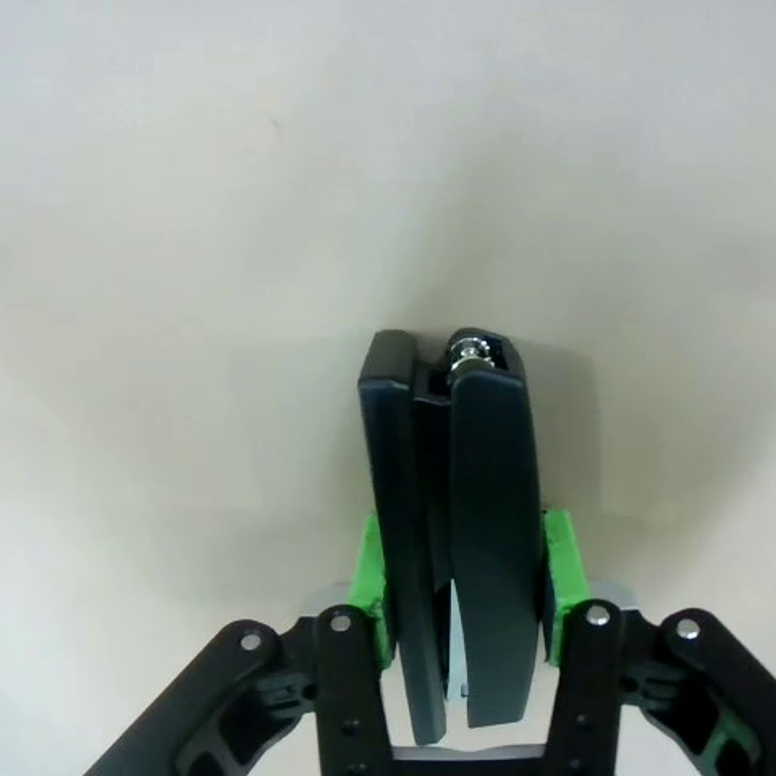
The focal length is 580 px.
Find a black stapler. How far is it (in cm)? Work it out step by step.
Location: (455, 542)
Opposite edges: (382, 541), (541, 517)
Size in the image = √((541 − 382)² + (541 − 517)²) = 161 px
Actual size ≈ 3.4 cm
Depth = focal length × actual size ÷ size in the image = 580 × 3.4 ÷ 161 = 12.2 cm
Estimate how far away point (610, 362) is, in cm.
13.6
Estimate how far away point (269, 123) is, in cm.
11.8
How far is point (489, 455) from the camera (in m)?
0.114
